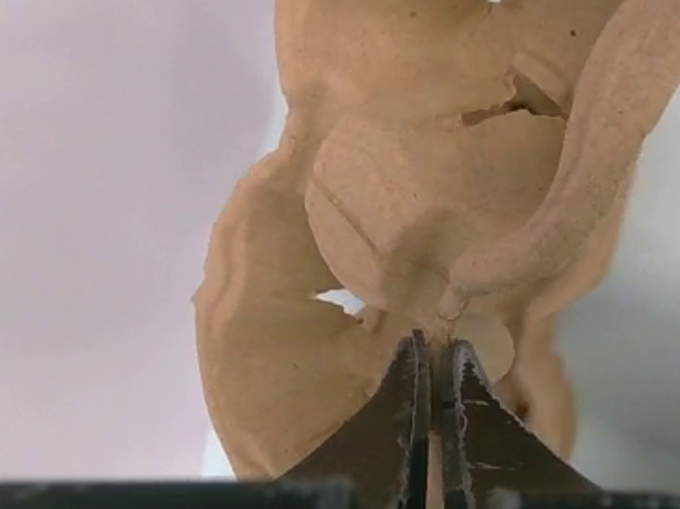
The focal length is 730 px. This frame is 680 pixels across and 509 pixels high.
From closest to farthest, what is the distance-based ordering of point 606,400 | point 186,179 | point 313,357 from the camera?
point 313,357 < point 606,400 < point 186,179

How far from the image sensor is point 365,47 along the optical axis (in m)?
0.156

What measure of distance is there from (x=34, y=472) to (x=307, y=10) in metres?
0.318

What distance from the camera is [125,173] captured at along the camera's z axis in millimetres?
350

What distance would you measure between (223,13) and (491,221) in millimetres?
254

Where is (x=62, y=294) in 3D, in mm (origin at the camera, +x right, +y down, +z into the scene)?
(-126, 19, 354)

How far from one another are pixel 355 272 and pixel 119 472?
33.5cm

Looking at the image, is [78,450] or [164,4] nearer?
[164,4]

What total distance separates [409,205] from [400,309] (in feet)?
0.071

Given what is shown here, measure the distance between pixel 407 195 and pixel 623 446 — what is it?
0.207 meters

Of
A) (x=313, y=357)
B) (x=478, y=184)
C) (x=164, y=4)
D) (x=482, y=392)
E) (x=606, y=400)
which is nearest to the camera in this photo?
(x=482, y=392)

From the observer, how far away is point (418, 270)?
0.144m

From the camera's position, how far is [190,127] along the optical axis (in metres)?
0.366

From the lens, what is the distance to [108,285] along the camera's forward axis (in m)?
0.371

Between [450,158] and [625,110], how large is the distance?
4.3 cm

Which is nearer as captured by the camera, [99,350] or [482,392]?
[482,392]

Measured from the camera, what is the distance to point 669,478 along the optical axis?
0.281 metres

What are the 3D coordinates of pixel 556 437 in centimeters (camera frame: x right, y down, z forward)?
(8.4, 7.2, 27.3)

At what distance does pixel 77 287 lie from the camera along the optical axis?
0.358m

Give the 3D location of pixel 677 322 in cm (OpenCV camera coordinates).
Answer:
(13.3, 2.7, 27.1)

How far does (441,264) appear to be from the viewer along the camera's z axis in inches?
5.57

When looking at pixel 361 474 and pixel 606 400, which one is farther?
pixel 606 400

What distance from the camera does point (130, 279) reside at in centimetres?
37.9
